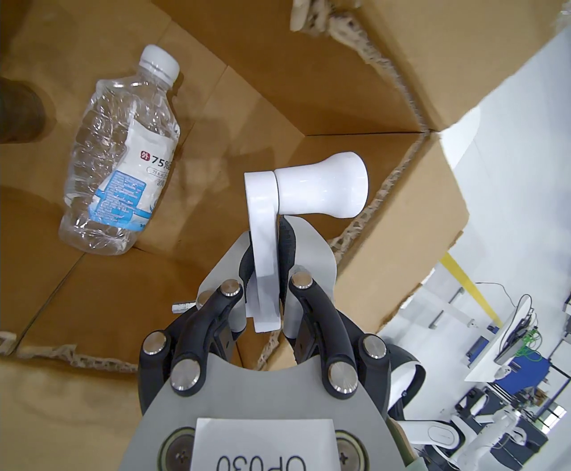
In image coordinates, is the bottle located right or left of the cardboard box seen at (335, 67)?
left
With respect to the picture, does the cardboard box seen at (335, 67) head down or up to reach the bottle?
down
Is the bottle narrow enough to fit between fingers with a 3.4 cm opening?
No.
